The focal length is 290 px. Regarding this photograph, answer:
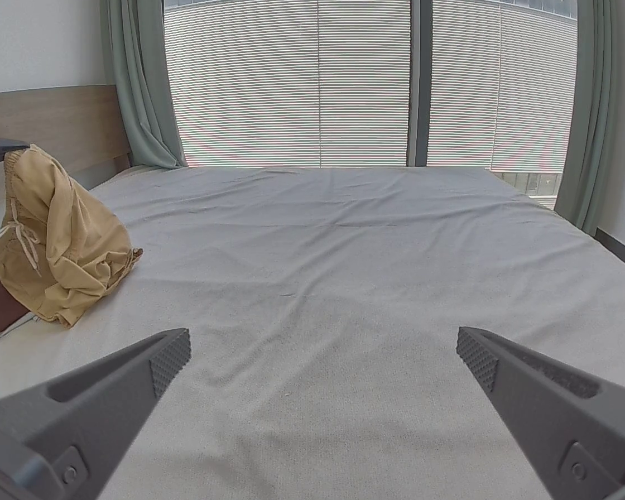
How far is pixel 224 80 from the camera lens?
1.298 meters

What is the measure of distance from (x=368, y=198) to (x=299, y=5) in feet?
3.504

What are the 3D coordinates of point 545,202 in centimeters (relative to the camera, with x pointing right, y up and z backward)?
(140.8, 21.9, -142.9)

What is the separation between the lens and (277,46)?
121.7 cm

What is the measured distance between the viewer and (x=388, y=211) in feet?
2.895

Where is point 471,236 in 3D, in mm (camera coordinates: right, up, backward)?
(424, 21, -714)

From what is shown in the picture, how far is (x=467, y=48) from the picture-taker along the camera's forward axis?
107.7 cm

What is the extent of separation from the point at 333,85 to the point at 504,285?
1242 millimetres

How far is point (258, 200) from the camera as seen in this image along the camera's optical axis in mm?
1008

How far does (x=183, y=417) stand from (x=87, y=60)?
1.698 metres

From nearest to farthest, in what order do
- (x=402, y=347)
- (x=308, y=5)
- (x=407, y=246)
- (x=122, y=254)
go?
(x=402, y=347)
(x=122, y=254)
(x=407, y=246)
(x=308, y=5)

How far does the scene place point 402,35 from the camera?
117.6 centimetres

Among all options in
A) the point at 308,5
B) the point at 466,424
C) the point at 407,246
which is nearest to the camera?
the point at 466,424

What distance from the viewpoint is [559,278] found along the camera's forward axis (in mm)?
521

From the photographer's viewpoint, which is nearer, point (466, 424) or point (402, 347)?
point (466, 424)

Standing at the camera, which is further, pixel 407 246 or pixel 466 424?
pixel 407 246

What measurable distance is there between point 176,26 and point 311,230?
1368 mm

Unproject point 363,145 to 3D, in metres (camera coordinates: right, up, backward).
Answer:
(0.276, 0.555, -1.465)

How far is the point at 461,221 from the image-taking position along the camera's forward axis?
2.614 ft

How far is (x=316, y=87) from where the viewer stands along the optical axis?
132.1 cm

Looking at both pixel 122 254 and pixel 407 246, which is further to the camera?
pixel 407 246

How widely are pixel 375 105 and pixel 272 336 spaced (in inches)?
51.81

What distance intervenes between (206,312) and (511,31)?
175.8 cm
